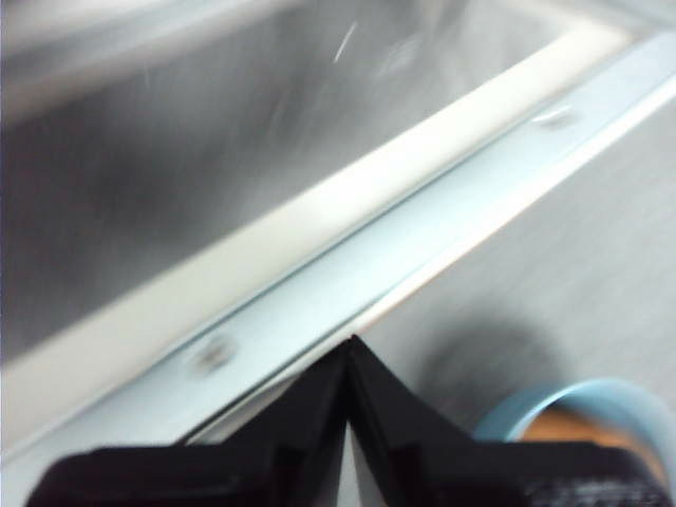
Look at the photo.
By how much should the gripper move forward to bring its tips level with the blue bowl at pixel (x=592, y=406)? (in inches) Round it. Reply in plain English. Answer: 4 inches forward.
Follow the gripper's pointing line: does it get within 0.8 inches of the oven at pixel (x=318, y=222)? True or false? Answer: false
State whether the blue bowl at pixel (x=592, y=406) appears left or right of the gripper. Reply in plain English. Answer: Right, I think.
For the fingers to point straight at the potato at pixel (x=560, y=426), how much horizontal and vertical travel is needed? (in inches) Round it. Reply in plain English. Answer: It needs 4 inches right and 4 inches down.
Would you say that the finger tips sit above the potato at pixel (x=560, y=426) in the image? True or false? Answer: True.
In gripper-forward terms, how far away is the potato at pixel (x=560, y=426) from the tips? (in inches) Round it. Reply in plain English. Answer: 4 inches more.
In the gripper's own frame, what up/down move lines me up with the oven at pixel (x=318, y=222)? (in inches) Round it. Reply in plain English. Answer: Shift 1 inch up.
